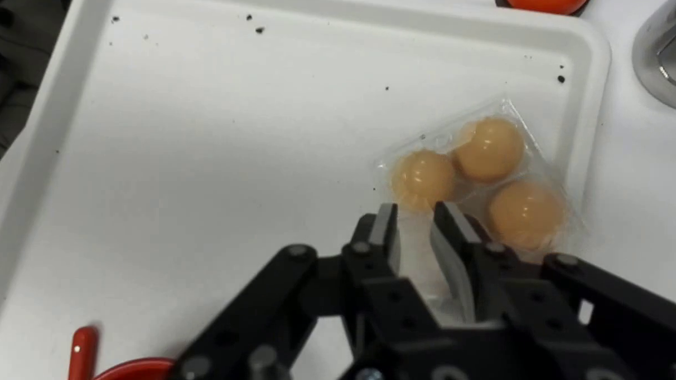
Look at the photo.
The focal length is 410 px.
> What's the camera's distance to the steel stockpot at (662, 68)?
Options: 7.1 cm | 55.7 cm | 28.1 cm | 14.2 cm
28.1 cm
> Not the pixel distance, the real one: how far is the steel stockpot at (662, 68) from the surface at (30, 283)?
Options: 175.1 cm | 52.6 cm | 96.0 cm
52.6 cm
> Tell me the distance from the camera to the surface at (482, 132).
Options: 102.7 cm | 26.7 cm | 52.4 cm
26.7 cm
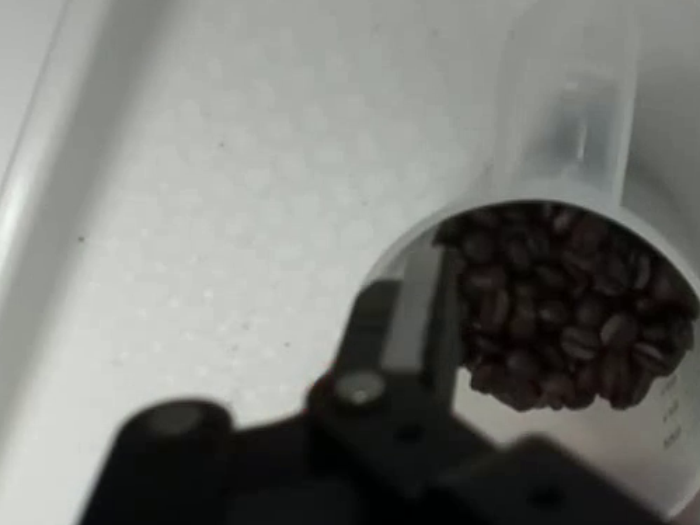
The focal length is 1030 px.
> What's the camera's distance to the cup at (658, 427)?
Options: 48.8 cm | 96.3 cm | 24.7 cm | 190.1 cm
24.7 cm
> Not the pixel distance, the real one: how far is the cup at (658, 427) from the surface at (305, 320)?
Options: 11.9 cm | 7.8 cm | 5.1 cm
11.9 cm
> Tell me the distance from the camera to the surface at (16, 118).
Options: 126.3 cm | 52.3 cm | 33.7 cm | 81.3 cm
33.7 cm
